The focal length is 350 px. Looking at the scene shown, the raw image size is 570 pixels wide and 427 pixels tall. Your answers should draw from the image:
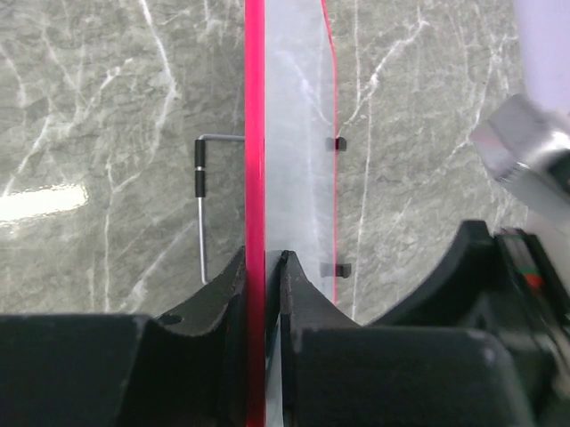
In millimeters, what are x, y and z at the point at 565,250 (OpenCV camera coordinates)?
(102, 13, 124)

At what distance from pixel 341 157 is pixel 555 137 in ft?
1.105

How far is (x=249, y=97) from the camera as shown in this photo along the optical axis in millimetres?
112

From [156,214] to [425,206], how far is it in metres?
0.369

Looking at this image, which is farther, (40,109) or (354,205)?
(354,205)

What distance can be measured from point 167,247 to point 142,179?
0.069 m

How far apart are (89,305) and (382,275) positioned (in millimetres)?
342

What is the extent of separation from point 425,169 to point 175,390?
51.3 centimetres

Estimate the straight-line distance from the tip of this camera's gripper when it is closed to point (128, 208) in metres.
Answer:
0.222

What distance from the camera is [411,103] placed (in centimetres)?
49.3

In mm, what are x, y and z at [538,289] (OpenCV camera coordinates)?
(96, 28, 130)

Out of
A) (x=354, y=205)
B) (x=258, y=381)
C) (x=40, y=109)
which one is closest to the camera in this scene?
(x=258, y=381)

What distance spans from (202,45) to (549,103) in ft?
2.150

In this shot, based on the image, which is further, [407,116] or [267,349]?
[407,116]

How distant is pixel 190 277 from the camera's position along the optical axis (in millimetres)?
347

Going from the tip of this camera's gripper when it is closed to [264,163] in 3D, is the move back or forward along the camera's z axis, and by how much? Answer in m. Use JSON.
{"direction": "back", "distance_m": 0.033}

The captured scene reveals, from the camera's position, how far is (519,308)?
0.124 metres

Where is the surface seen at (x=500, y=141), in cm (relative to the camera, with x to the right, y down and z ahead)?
(7.5, -2.6, 12.0)

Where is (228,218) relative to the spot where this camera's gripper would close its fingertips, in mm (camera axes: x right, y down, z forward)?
(-52, -15, 216)

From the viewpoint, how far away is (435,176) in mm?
516

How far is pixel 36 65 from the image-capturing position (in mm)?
289

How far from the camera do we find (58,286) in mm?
295

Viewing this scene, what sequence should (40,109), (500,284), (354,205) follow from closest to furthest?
(500,284) → (40,109) → (354,205)

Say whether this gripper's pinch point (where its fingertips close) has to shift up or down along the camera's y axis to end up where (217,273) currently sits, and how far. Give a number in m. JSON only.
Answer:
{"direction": "down", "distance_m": 0.042}

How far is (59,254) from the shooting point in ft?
0.969

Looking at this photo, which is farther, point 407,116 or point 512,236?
point 407,116

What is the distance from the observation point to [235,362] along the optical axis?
0.087m
